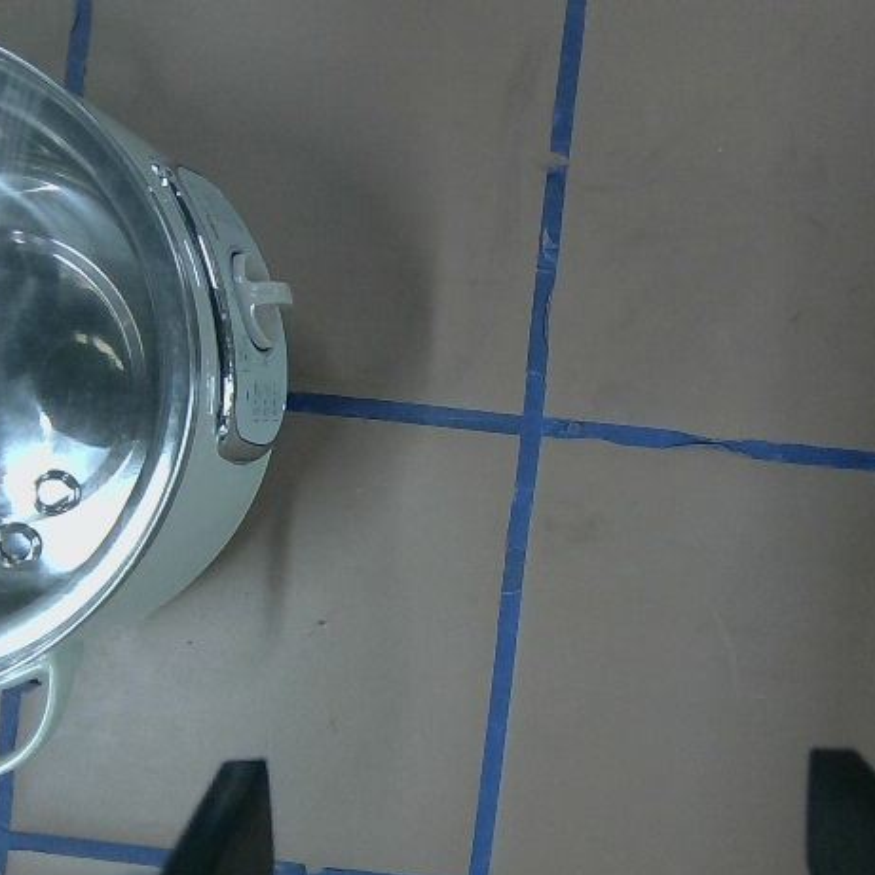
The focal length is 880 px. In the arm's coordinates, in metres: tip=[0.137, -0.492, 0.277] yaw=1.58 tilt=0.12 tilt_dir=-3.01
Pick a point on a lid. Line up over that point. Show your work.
Lid: pixel (21, 460)
Spot straight below the gripper: (502, 586)
Offset right in the image ≈ -0.216 m
Offset up in the image ≈ 0.067 m
Image right, in the arm's axes = (cos(yaw), sin(yaw)) = (cos(1.58), sin(1.58)) = (-0.009, 1.000)
Image up, in the arm's axes = (-sin(yaw), cos(yaw)) = (-1.000, -0.009)
Move = offset right × image right + offset up × image up = -0.216 × (-0.009, 1.000) + 0.067 × (-1.000, -0.009) = (-0.065, -0.217) m
Goal = tip + move = (0.137, -0.492) + (-0.065, -0.217) = (0.072, -0.709) m
Length of the move = √((-0.065)² + (-0.217)²) = 0.227 m
Lined up to begin with (within 0.02 m)? 0.227 ≥ 0.02, so no
